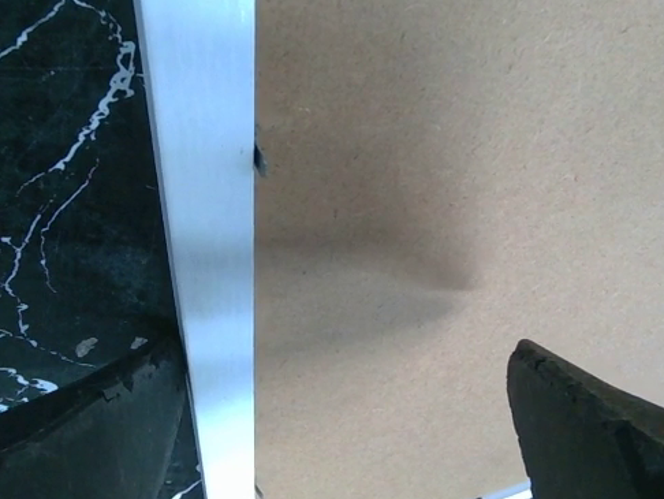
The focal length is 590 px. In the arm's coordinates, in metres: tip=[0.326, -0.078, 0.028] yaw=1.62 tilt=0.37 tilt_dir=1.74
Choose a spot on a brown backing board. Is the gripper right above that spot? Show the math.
Brown backing board: at (603, 140)
Going straight down, the gripper lands at: (334, 327)
Offset right in the picture ≈ 0.067 m
Offset up in the picture ≈ 0.042 m
Picture right, in the arm's axes = (cos(yaw), sin(yaw)) = (cos(1.62), sin(1.62)) = (-0.049, 0.999)
Picture up, in the arm's axes = (-sin(yaw), cos(yaw)) = (-0.999, -0.049)
Move = offset right · picture right + offset up · picture up = 0.067 · (-0.049, 0.999) + 0.042 · (-0.999, -0.049) = (-0.045, 0.065) m
New position = tip + move = (0.326, -0.078) + (-0.045, 0.065) = (0.281, -0.013) m
Distance to move = √((-0.045)² + 0.065²) = 0.079 m
Lined up (within 0.02 m)? 0.079 ≥ 0.02, so no
